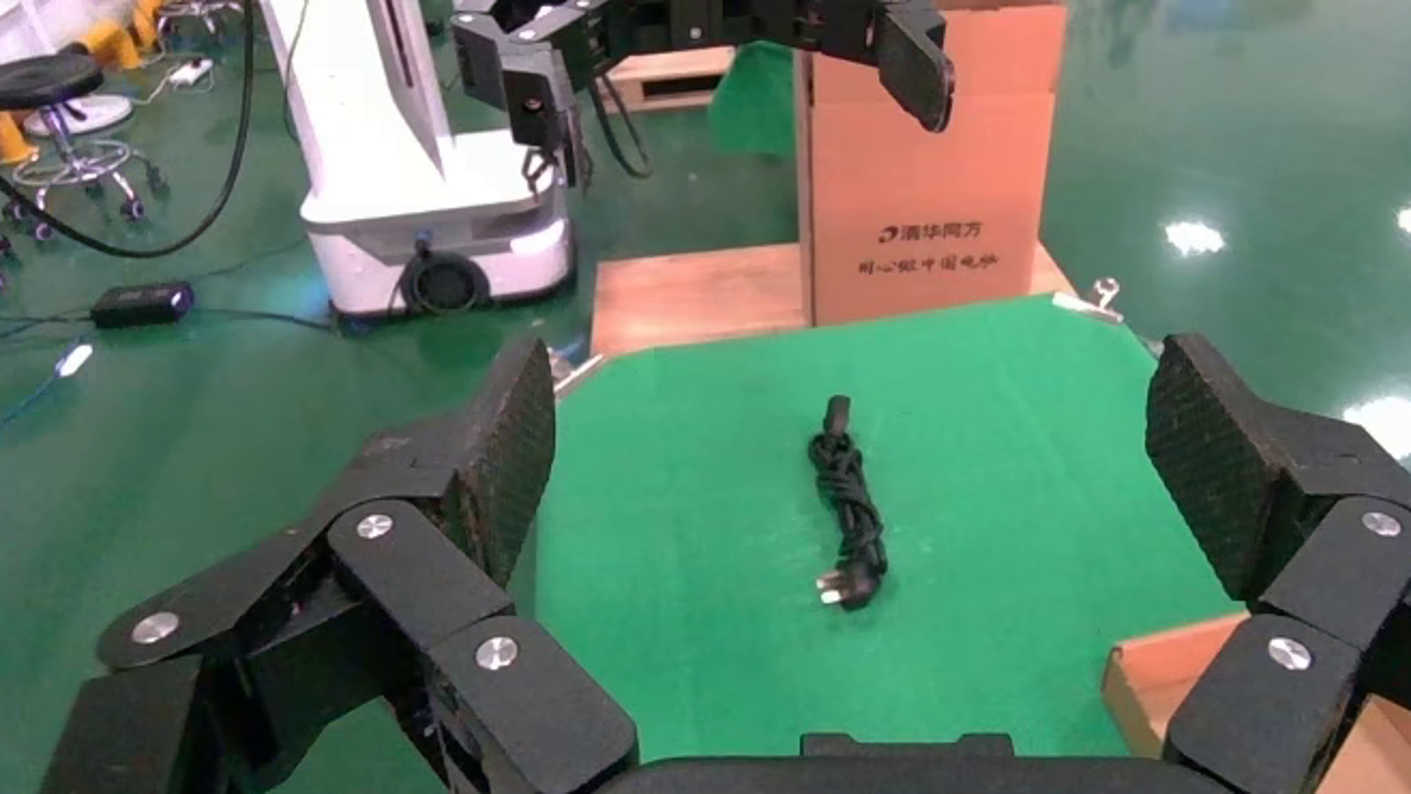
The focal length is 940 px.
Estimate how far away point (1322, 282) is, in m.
1.964
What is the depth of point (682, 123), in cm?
298.1
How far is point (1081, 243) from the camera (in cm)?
213.0
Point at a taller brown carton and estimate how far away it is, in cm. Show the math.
Location: (927, 200)
Endpoints: (805, 145), (1049, 136)
Span in pixels = √((1049 − 805)² + (145 − 136)²) = 244 px
Real span ≈ 37.7 cm
Depth = focal length × real span ÷ span in pixels = 940 × 37.7 ÷ 244 = 145.2 cm
